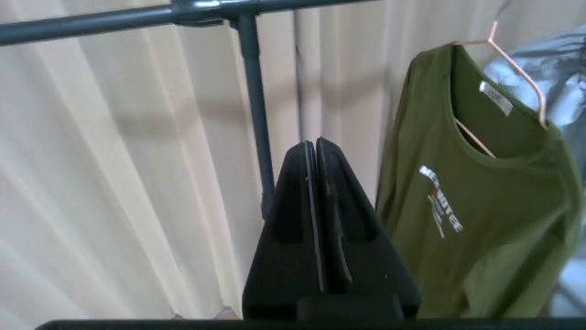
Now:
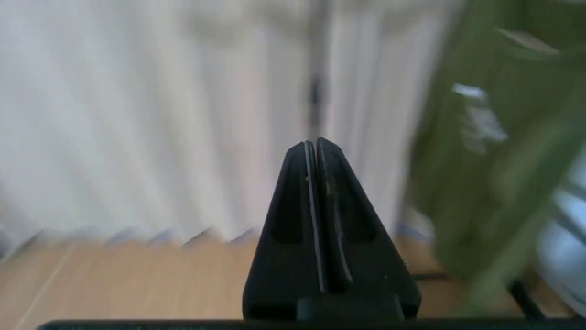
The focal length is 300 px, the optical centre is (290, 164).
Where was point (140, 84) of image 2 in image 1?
[76, 190]
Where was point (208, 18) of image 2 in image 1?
[145, 118]
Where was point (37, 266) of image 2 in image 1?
out of view
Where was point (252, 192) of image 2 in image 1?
[219, 272]
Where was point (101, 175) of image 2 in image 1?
[41, 285]
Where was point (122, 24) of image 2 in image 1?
[45, 135]
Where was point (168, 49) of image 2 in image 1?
[103, 152]
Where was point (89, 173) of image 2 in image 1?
[25, 285]
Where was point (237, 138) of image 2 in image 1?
[195, 225]
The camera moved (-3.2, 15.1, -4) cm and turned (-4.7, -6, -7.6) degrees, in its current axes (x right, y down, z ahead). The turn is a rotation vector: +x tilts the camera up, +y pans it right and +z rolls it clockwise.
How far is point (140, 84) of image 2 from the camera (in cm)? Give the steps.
Same point in image 1: (76, 190)
Lens distortion: small
With the camera's turn undone = (76, 190) rotated by (4.7, 6, 7.6) degrees = (120, 140)
Parallax in y = 140 − 84 = 56 px
Pixels from centre = 140 − 164 = -24 px
Depth = (focal length × move down − pixels from centre × move ahead) ÷ parallax = (300 × 15.1 − (-24) × (-4)) ÷ 56 = (4530 − 96) ÷ 56 = 4434 ÷ 56 = 79.2 cm
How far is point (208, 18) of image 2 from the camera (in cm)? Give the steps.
Same point in image 1: (145, 118)
Lens distortion: small
With the camera's turn undone = (145, 118) rotated by (4.7, 6, 7.6) degrees = (188, 79)
Parallax in y = 79 − 18 = 61 px
Pixels from centre = 79 − 164 = -85 px
Depth = (focal length × move down − pixels from centre × move ahead) ÷ parallax = (300 × 15.1 − (-85) × (-4)) ÷ 61 = (4530 − 340) ÷ 61 = 4190 ÷ 61 = 68.7 cm
